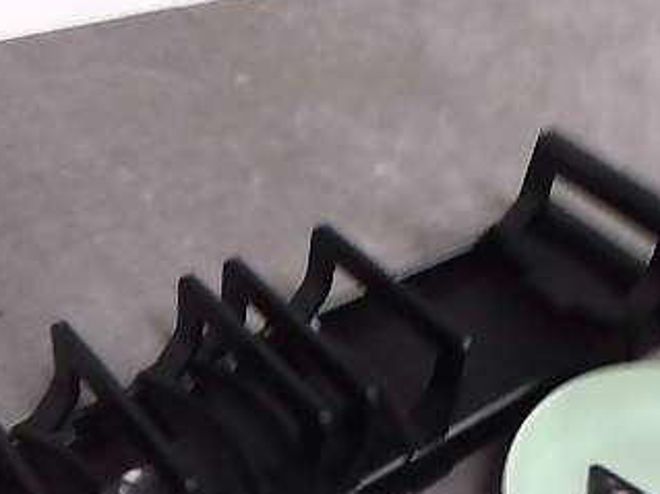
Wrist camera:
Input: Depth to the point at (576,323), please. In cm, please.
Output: 50.7cm.
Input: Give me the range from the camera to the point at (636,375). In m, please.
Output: Roughly 0.464m.
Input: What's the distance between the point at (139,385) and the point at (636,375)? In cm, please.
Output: Close to 24.3cm.
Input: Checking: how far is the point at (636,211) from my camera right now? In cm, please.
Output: Estimated at 49.5cm.
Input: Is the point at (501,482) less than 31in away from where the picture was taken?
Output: Yep.
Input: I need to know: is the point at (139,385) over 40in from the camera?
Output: Nope.
